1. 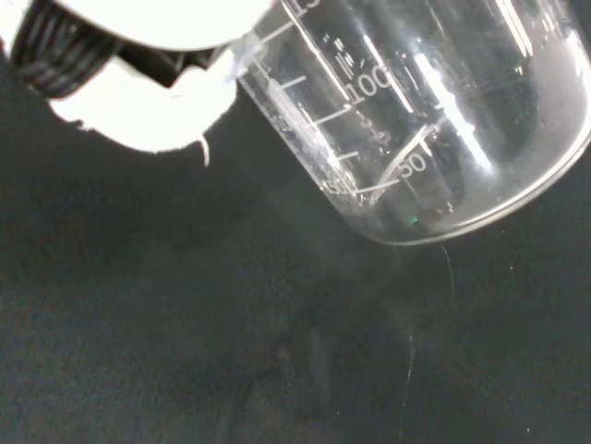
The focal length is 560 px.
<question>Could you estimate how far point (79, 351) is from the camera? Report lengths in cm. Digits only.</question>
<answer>24</answer>
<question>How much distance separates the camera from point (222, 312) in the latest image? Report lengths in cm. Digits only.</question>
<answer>26</answer>
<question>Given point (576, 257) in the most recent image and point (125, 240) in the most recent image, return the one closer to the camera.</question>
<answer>point (125, 240) in the most recent image</answer>
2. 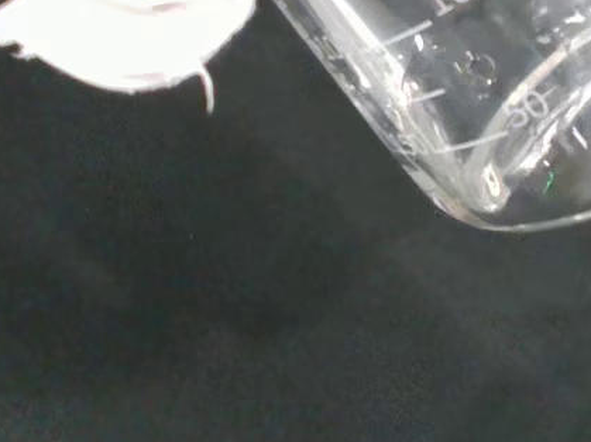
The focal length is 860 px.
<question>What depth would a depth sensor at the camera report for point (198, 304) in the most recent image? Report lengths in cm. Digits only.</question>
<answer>24</answer>
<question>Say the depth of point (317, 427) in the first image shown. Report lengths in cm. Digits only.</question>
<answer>29</answer>
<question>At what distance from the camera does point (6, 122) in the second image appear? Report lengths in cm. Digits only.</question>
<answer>24</answer>
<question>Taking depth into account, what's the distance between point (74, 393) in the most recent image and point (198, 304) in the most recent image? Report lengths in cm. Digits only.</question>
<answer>4</answer>
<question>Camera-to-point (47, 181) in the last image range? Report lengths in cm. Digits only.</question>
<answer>24</answer>
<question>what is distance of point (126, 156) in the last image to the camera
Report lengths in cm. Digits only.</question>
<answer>24</answer>
